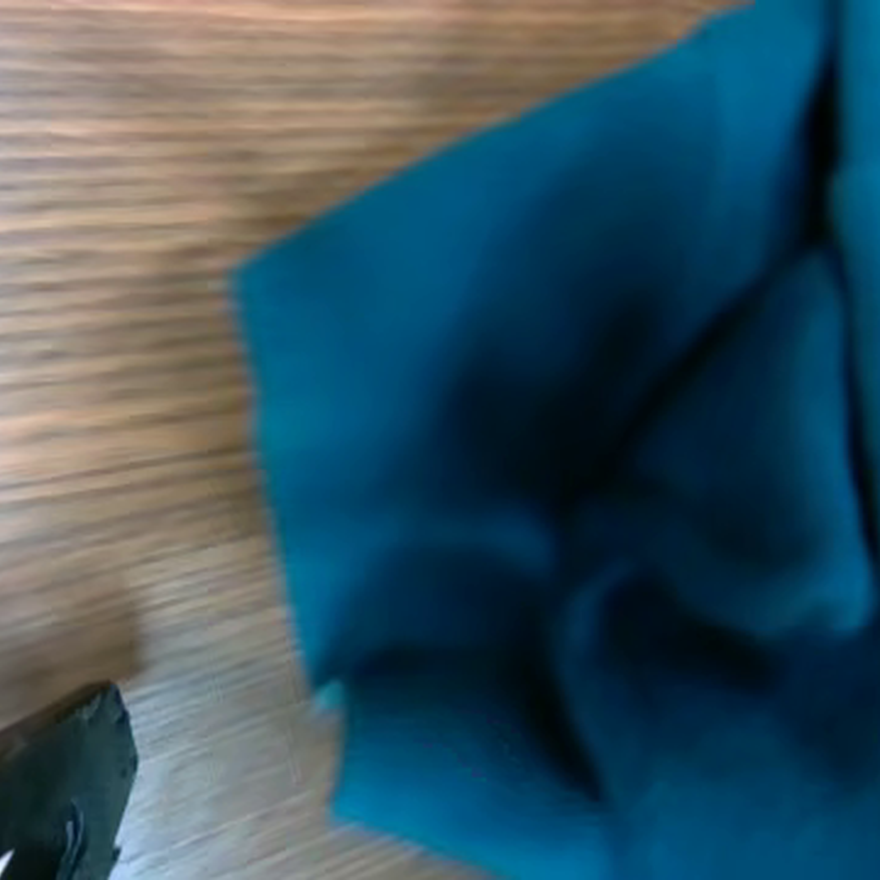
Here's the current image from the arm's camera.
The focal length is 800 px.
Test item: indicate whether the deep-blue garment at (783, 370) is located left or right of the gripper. right
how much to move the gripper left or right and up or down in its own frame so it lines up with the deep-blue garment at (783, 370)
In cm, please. 3.7 right and 3.3 up
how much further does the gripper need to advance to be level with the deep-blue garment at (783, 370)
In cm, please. 3.1
